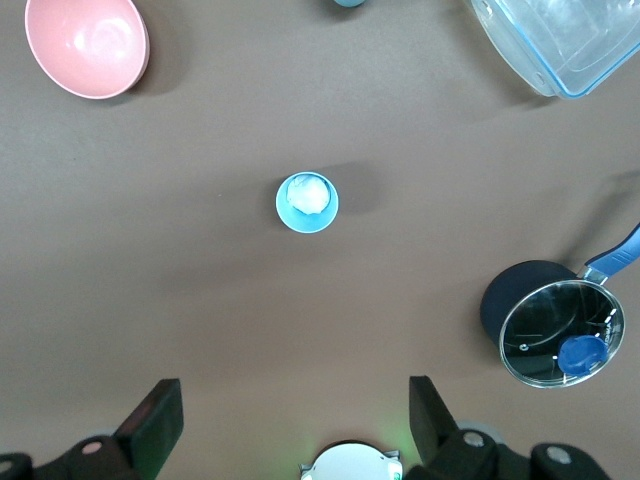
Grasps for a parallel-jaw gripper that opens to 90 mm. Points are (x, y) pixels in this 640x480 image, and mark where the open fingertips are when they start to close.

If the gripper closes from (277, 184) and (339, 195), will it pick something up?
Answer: Yes

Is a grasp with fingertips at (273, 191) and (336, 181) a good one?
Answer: Yes

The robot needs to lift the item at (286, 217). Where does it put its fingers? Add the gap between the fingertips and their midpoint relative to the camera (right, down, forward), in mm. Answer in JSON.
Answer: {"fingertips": [[274, 194], [337, 188]], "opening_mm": 90, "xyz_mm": [-23, -71, 549]}

